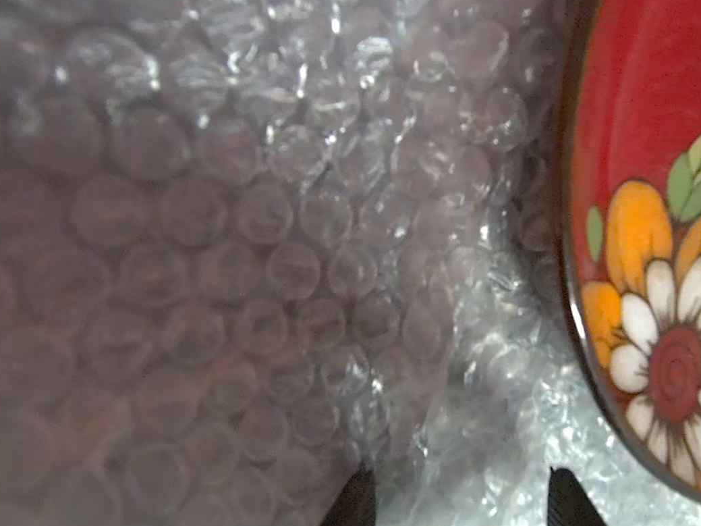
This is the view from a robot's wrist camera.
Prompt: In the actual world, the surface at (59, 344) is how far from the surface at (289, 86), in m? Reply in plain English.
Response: Taking depth into account, the surface at (59, 344) and the surface at (289, 86) are 0.054 meters apart.

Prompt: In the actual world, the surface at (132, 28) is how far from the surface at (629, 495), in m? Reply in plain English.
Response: Taking depth into account, the surface at (132, 28) and the surface at (629, 495) are 0.139 meters apart.

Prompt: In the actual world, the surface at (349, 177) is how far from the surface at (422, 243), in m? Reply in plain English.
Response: Taking depth into account, the surface at (349, 177) and the surface at (422, 243) are 0.018 meters apart.

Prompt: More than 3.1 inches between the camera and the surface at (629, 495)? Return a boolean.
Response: True

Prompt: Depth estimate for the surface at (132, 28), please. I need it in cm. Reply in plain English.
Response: The depth of the surface at (132, 28) is 7.6 centimeters.

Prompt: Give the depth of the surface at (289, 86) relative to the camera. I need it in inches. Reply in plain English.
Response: The surface at (289, 86) appears at a camera distance of 3.1 inches.

